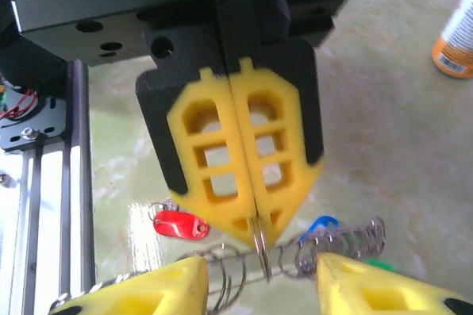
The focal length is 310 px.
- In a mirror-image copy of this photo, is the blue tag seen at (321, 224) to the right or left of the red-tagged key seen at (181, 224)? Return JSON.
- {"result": "left"}
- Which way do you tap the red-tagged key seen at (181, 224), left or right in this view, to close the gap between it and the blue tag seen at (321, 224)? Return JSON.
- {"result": "right"}
